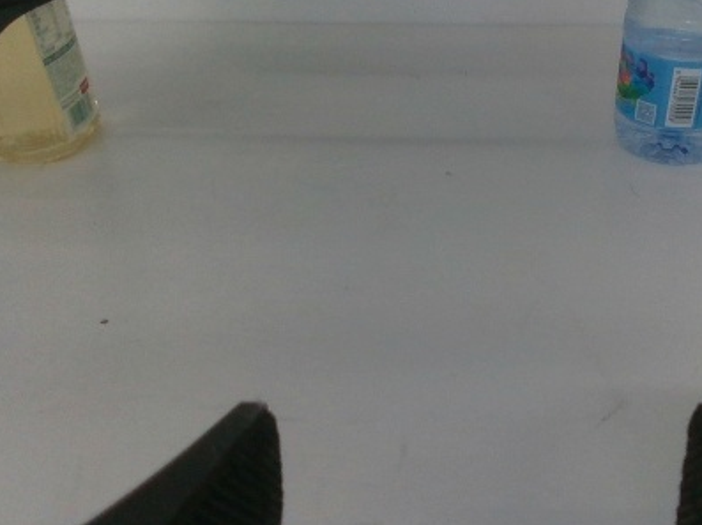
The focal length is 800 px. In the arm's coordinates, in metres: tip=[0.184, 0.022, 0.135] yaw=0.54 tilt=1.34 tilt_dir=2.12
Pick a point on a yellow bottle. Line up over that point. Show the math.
Yellow bottle: pixel (20, 92)
Spot straight below the gripper: below the image
Gap right in the image ~ -0.230 m
Gap up in the image ~ 0.310 m
Image right, in the arm's axes = (cos(yaw), sin(yaw)) = (cos(0.54), sin(0.54)) = (0.858, 0.514)
Image up, in the arm's axes = (-sin(yaw), cos(yaw)) = (-0.514, 0.858)
Move = gap right * image right + gap up * image up = -0.230 * (0.858, 0.514) + 0.310 * (-0.514, 0.858) = (-0.357, 0.148) m
Goal = tip + move = (0.184, 0.022) + (-0.357, 0.148) = (-0.173, 0.170) m
Distance to move = sqrt((-0.357)**2 + 0.148**2) = 0.386 m
Lined up before the move (within 0.02 m)? 0.386 >= 0.02, so no
